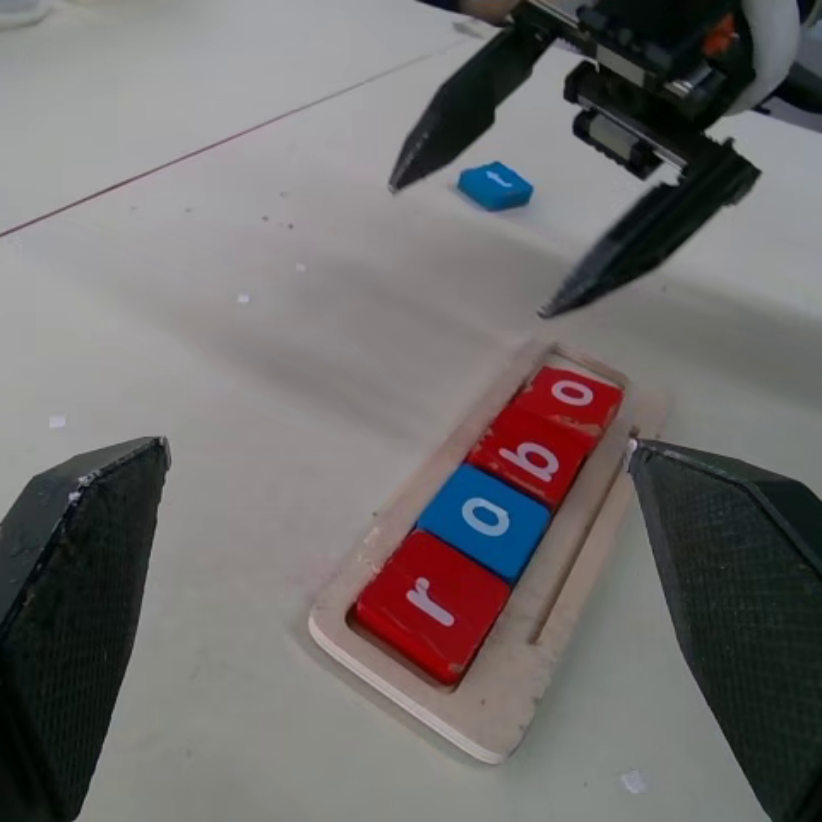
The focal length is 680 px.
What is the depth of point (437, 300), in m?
0.28
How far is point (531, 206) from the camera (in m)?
0.36
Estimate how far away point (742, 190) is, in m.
0.22
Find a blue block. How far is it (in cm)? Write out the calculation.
Location: (495, 187)
Opposite edges: (462, 171), (527, 203)
Span in the image = √((527 − 462)² + (203 − 171)²) = 72 px
Actual span ≈ 3.8 cm
Distance from the camera = focal length × actual span ÷ span in the image = 680 × 3.8 ÷ 72 = 35.9 cm
